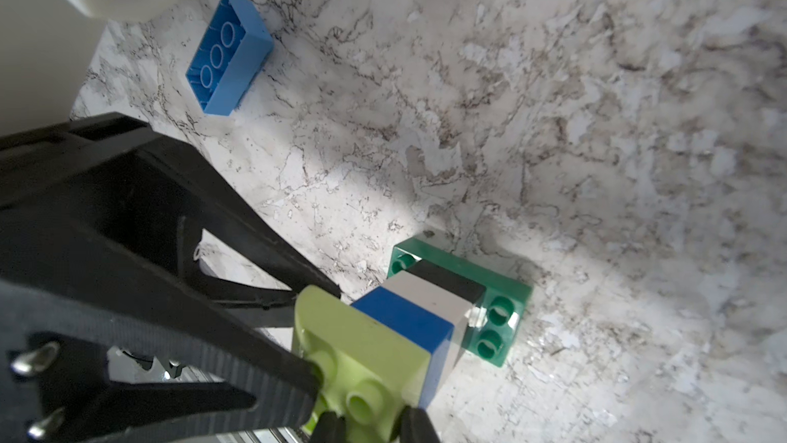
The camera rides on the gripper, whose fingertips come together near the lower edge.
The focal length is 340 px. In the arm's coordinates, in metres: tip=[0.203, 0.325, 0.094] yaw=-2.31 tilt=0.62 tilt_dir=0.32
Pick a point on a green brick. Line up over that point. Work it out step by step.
Green brick: at (488, 340)
Spot straight below the gripper: (366, 433)
Offset right in the image ≈ 0.017 m
Offset up in the image ≈ 0.001 m
Image right, in the arm's axes = (cos(yaw), sin(yaw)) = (cos(-2.31), sin(-2.31)) = (-0.674, -0.739)
Image up, in the arm's axes = (-sin(yaw), cos(yaw)) = (0.739, -0.674)
Move = offset right × image right + offset up × image up = 0.017 × (-0.674, -0.739) + 0.001 × (0.739, -0.674) = (-0.011, -0.013) m
Target = tip + move = (0.203, 0.325) + (-0.011, -0.013) = (0.192, 0.312) m
Length of the move = √((-0.011)² + (-0.013)²) = 0.017 m
Lined up before moving (within 0.02 m)? 0.017 < 0.02, so yes
